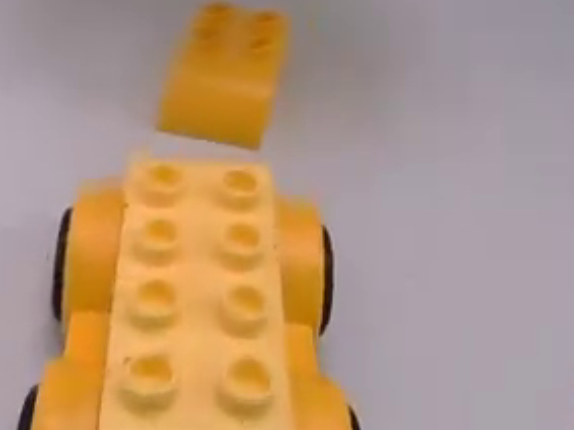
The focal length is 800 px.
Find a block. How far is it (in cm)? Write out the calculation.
Pixel: (226, 69)
Edges: (173, 60), (276, 86)
Apparent size = sqrt((276 - 173)**2 + (86 - 60)**2) = 106 px
True size ~ 3.3 cm
Distance = focal length * true size / apparent size = 800 * 3.3 / 106 = 24.9 cm
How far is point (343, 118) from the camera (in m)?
0.26
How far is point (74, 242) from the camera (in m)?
0.17
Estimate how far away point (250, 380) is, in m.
0.13
